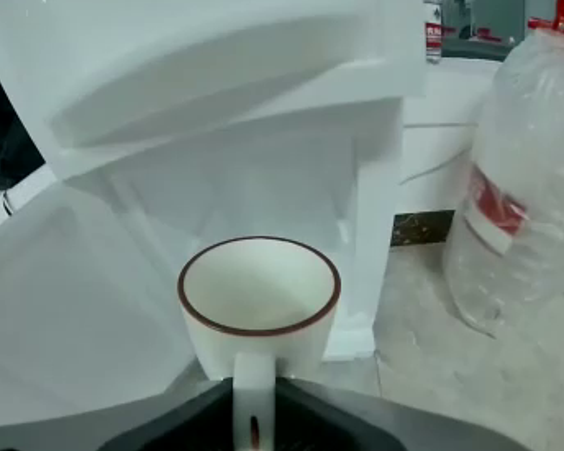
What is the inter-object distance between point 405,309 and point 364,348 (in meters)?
0.152

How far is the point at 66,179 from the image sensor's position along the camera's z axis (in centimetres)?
20.0

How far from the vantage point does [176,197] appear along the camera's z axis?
0.267 m

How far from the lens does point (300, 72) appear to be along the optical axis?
15.5 centimetres

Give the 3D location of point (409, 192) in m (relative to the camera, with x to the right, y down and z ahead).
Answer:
(0.290, -0.078, 0.545)

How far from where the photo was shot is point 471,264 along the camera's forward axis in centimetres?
43.0

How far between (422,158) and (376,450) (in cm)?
56.1

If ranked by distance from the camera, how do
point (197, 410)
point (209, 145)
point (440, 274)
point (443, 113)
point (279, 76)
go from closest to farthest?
point (197, 410)
point (279, 76)
point (209, 145)
point (443, 113)
point (440, 274)

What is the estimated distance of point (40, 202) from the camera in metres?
0.184

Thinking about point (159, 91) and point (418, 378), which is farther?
point (418, 378)

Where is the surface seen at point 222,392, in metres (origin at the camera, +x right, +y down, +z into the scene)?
(-0.022, 0.064, 0.080)

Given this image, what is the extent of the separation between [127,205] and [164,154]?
0.089 metres

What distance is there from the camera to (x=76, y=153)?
0.589 ft

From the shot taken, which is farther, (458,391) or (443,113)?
(443,113)

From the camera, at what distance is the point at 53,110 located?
15.2 centimetres

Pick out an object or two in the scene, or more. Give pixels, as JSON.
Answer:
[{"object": "white cup", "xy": [256, 300]}]

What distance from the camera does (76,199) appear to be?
8.61 inches

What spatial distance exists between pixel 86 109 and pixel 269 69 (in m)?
0.149
